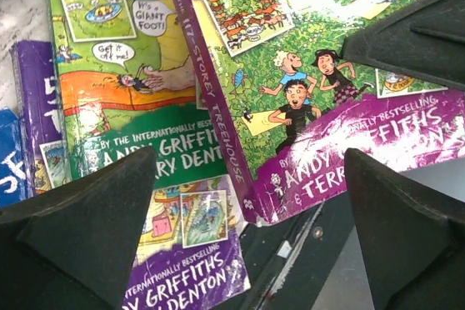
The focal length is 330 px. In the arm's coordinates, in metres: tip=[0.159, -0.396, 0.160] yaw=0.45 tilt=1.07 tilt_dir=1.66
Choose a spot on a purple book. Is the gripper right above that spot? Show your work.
Purple book: at (37, 89)
Where the gripper would land: (187, 151)
Error right in the image ≈ -0.086 m
Error up in the image ≈ 0.037 m
Image right, in the arm's axes = (cos(yaw), sin(yaw)) = (cos(0.45), sin(0.45)) = (0.900, 0.435)
Image up, in the arm's axes = (-sin(yaw), cos(yaw)) = (-0.435, 0.900)
Move = error right × image right + error up × image up = -0.086 × (0.900, 0.435) + 0.037 × (-0.435, 0.900) = (-0.093, -0.004) m
Target = tip + move = (0.159, -0.396) + (-0.093, -0.004) = (0.066, -0.400) m
Distance to move = √((-0.093)² + (-0.004)²) = 0.093 m
Lined up (within 0.02 m)? 0.093 ≥ 0.02, so no
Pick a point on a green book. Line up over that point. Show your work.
Green book: at (125, 72)
Where the gripper would land: (187, 151)
Error right in the image ≈ -0.040 m
Error up in the image ≈ 0.050 m
Image right, in the arm's axes = (cos(yaw), sin(yaw)) = (cos(0.45), sin(0.45)) = (0.900, 0.435)
Image up, in the arm's axes = (-sin(yaw), cos(yaw)) = (-0.435, 0.900)
Move = error right × image right + error up × image up = -0.040 × (0.900, 0.435) + 0.050 × (-0.435, 0.900) = (-0.058, 0.028) m
Target = tip + move = (0.159, -0.396) + (-0.058, 0.028) = (0.101, -0.368) m
Distance to move = √((-0.058)² + 0.028²) = 0.064 m
Lined up before the move (within 0.02 m)? 0.064 ≥ 0.02, so no
